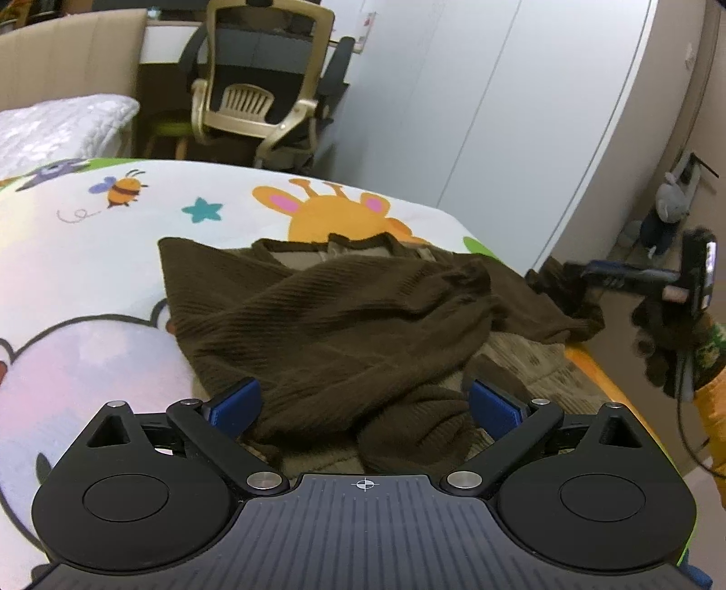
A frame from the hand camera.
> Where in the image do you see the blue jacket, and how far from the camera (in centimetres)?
I can't answer that: there isn't a blue jacket in the photo.
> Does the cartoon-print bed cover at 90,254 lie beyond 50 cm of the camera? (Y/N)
N
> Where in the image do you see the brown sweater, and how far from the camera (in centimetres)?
327,327, 21 cm
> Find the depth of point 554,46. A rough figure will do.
Roughly 55 cm from the viewpoint.
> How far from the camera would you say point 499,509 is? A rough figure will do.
Roughly 5 cm from the viewpoint.
